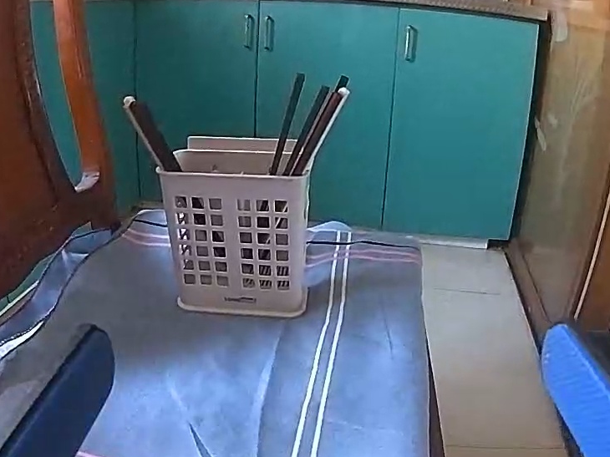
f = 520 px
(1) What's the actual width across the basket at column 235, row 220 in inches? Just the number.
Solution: 5.4
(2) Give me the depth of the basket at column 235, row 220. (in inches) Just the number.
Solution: 18.8
